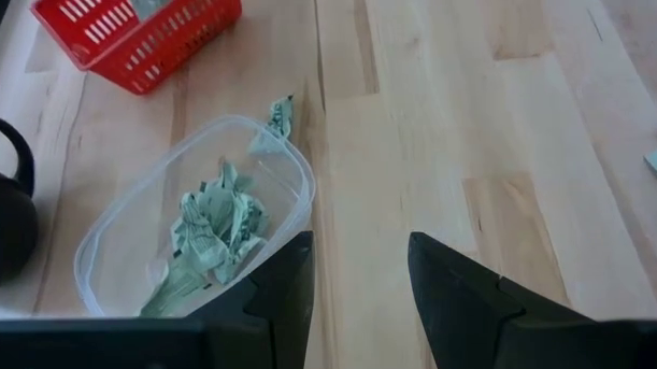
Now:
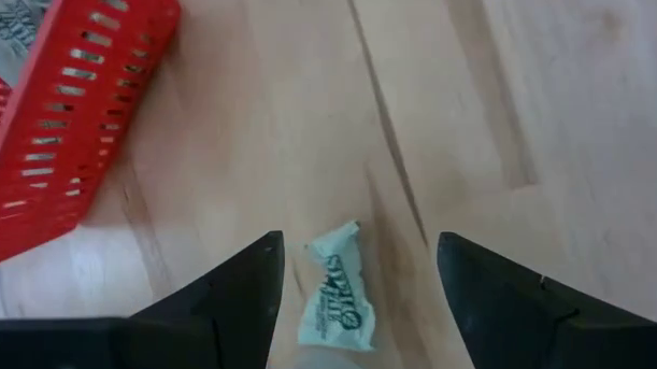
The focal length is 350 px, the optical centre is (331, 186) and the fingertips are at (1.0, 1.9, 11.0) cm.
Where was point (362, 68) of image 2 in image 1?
[315, 45]
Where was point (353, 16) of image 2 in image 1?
[316, 27]
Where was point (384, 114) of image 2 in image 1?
[319, 61]
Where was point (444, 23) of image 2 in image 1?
[353, 30]
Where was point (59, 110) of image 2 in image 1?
[166, 30]
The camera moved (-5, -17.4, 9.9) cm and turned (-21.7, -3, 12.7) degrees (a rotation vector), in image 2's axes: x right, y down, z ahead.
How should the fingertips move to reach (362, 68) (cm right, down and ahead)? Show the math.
Same point in image 1: (315, 45)
Lens distortion: small
Corrected for the turn = (315, 45) rotated by (21.7, 3, -12.7) degrees = (275, -138)
Shift in y = -138 − 68 = -206 px
Pixels from centre = -138 − 186 = -324 px
Depth = (focal length × move down − pixels from centre × move ahead) / shift = (350 × (-17.4) − (-324) × 9.9) / (-206) = (-6090 − (-3207.6)) / (-206) = -2882.4 / (-206) = 14.0 cm
Right of the camera = (x − centre x) × depth / focal length = (362 − 331) × 14.0 / 350 = 1.2 cm
Down from the camera = (y − centre y) × depth / focal length = (68 − 186) × 14.0 / 350 = -4.7 cm
Offset = (right, down, depth) − fingertips = (1.2, -4.7, 14.0) − (1.0, 1.9, 11.0) = (0.2, -6.6, 3.0) cm
Is that point where the fingertips would close? no
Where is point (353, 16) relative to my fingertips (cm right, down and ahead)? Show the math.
Same point in image 1: (316, 27)
Lens distortion: small
Corrected for the turn = (316, 27) rotated by (21.7, 3, -12.7) degrees = (270, -167)
Shift in y = -167 − 16 = -183 px
Pixels from centre = -167 − 186 = -353 px
Depth = (focal length × move down − pixels from centre × move ahead) / shift = (350 × (-17.4) − (-353) × 9.9) / (-183) = (-6090 − (-3494.7)) / (-183) = -2595.3 / (-183) = 14.2 cm
Right of the camera = (x − centre x) × depth / focal length = (353 − 331) × 14.2 / 350 = 0.9 cm
Down from the camera = (y − centre y) × depth / focal length = (16 − 186) × 14.2 / 350 = -6.9 cm
Offset = (right, down, depth) − fingertips = (0.9, -6.9, 14.2) − (1.0, 1.9, 11.0) = (-0.1, -8.8, 3.2) cm
Is that point where the fingertips would close? no
